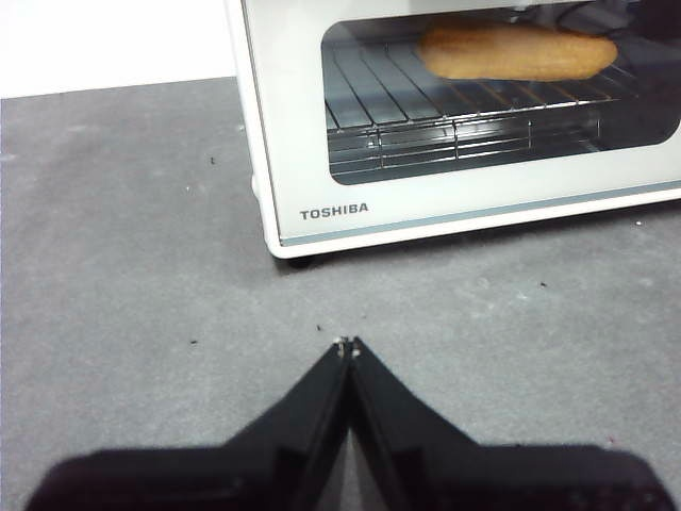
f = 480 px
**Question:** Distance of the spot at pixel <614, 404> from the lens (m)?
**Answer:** 0.231 m

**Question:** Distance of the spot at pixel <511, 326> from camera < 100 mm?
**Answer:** no

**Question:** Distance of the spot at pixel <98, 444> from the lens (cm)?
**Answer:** 22.6 cm

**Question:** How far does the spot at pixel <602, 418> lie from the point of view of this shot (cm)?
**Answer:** 22.5 cm

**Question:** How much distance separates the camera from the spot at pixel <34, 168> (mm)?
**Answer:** 465 mm

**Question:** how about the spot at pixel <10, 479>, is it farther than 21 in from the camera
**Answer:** no

